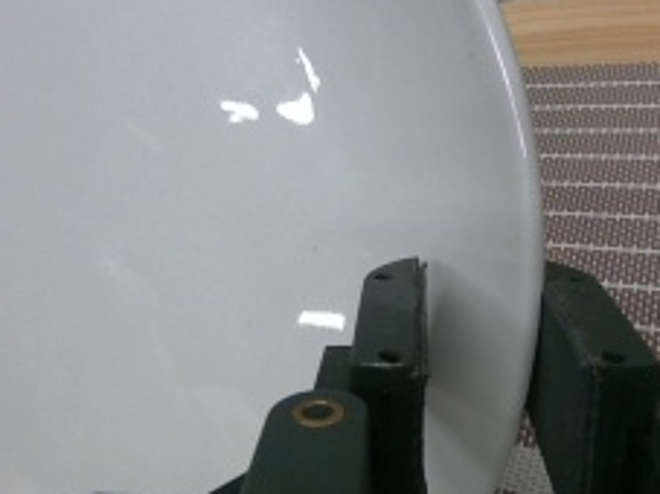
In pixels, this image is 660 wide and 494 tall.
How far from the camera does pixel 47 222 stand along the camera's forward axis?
173 mm

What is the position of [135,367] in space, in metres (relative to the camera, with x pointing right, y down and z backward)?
(-0.045, 0.029, -0.155)

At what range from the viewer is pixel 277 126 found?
0.129 meters

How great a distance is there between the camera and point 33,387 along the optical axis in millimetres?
170

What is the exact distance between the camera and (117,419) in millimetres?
154

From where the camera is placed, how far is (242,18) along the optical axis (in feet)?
0.419

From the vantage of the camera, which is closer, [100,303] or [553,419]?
[553,419]

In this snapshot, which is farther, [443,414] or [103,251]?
[103,251]

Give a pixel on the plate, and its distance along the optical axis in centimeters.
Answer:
(123, 242), 16.0 centimeters

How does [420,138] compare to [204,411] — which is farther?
[204,411]

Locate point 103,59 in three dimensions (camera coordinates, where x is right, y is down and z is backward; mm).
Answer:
(-51, -43, -155)

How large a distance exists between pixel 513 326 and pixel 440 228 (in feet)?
0.066

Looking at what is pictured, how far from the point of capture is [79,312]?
0.548 ft

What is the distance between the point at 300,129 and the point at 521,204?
0.053m

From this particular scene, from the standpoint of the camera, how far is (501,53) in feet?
0.287

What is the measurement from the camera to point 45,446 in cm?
16.2

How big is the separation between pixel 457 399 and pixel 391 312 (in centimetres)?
1.9

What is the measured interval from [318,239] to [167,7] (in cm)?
6.0
